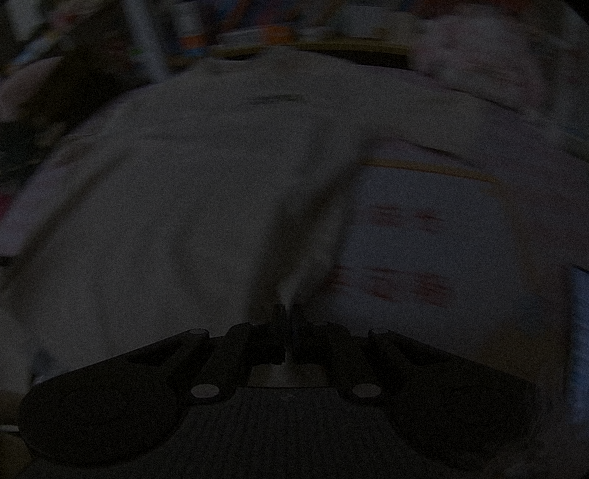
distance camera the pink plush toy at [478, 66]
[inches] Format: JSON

{"result_in": 11.2}

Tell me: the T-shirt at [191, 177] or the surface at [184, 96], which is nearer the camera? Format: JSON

{"result": "T-shirt at [191, 177]"}

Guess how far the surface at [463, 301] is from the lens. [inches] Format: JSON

{"result_in": 5.9}

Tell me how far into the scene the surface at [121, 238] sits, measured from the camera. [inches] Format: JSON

{"result_in": 8.7}

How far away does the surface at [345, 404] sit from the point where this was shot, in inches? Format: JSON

{"result_in": 2.0}

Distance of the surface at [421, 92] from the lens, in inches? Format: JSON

{"result_in": 12.4}

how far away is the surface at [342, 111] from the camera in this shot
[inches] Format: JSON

{"result_in": 11.5}

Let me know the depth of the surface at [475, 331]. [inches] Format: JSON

{"result_in": 5.4}

